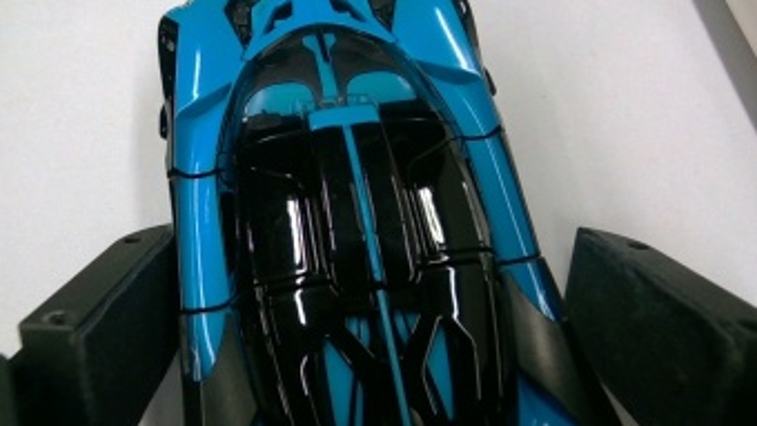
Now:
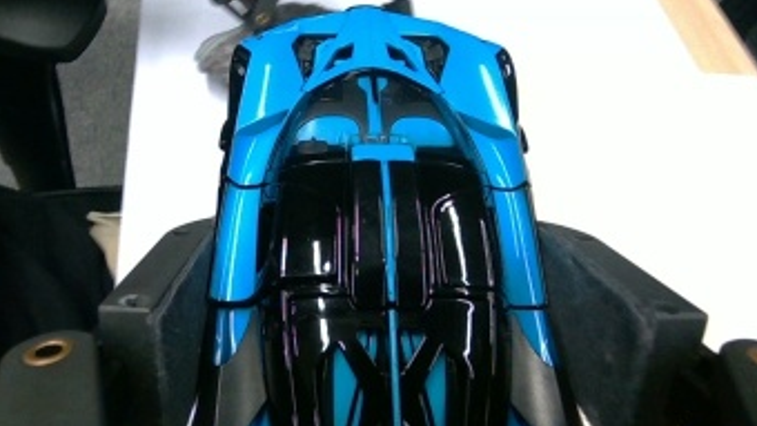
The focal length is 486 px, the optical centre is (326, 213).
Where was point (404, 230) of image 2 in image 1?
moved
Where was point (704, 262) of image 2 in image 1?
out of view
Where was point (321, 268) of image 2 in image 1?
moved
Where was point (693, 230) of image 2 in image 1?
out of view
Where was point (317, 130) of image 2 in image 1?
moved
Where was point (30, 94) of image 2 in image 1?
out of view
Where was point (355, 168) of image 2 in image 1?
moved
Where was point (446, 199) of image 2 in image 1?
moved
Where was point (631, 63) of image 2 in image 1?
out of view
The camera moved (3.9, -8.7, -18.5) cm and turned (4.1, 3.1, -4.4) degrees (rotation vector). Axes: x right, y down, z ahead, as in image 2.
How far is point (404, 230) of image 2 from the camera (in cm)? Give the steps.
Same point in image 1: it moved, so can't triangulate
Depth ≈ 7.1 cm
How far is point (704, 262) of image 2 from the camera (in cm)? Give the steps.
Same point in image 1: out of view, so can't triangulate
Depth ≈ 35.4 cm
